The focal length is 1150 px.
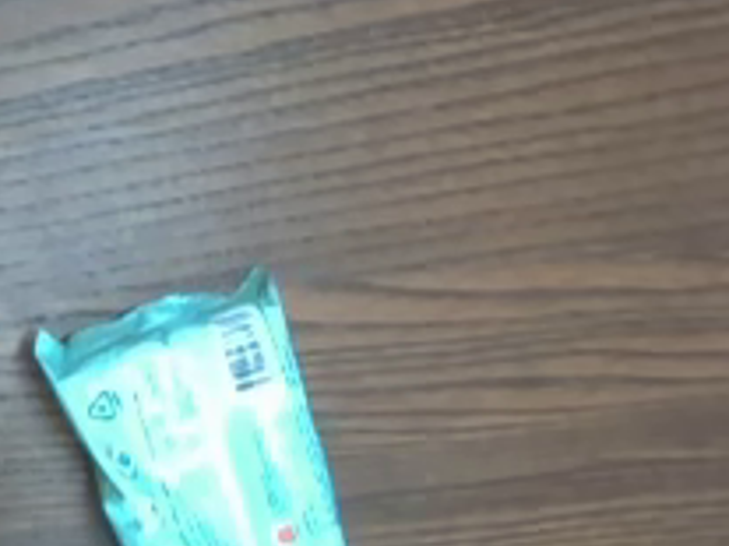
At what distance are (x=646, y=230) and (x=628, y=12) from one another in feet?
0.254

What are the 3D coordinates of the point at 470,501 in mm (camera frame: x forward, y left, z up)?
(408, -35, -79)

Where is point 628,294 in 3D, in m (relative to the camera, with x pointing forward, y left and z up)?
(0.440, -0.090, -0.009)

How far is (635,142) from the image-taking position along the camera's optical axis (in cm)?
44.4

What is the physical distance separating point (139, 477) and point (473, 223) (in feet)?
0.496

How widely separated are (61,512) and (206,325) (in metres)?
0.075

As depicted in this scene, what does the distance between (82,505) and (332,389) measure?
0.304 ft

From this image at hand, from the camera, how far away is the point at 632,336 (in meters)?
0.439

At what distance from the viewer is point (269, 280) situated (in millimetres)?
369

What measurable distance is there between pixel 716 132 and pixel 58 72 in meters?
0.242

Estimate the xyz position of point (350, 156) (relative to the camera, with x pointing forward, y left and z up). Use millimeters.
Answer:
(397, 7, 38)

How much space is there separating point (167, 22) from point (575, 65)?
148 mm

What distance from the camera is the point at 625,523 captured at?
1.424ft

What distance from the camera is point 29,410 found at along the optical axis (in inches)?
13.58

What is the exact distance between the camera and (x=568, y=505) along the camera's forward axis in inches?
16.72

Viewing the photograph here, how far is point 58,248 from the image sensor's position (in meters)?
0.352

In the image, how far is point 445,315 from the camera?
1.340ft

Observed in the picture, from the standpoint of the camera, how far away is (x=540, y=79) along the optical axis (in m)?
0.430
